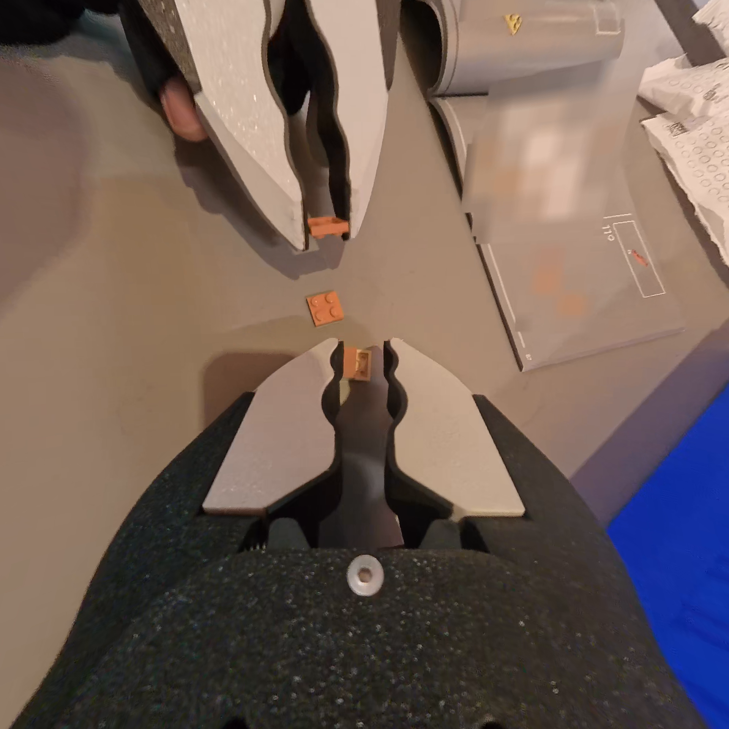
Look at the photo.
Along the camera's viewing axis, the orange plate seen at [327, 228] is 12.3cm out.
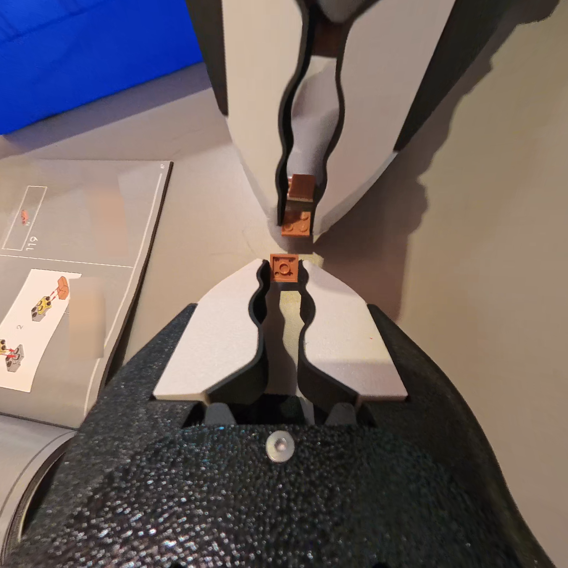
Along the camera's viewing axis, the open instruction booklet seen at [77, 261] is 16.9cm out.
